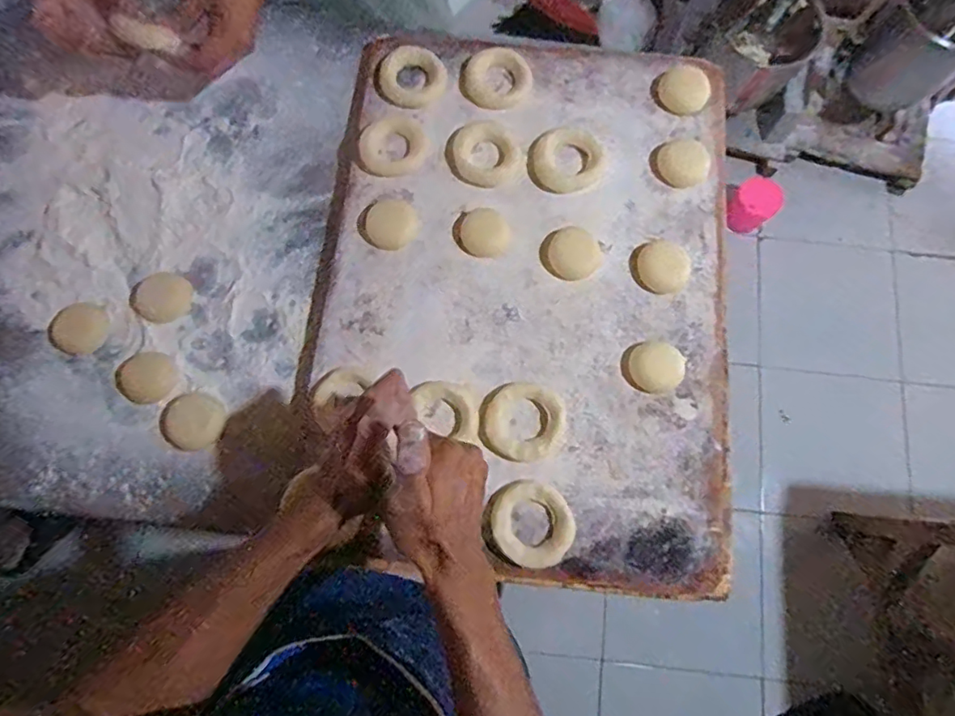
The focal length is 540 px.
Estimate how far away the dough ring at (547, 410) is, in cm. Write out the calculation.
Edge pixels: (479, 422), (566, 422)
True size: about 8.4 cm
Size in the image = 566 - 479 = 87 px
Depth = focal length * true size / size in the image = 540 * 8.4 / 87 = 52.1 cm
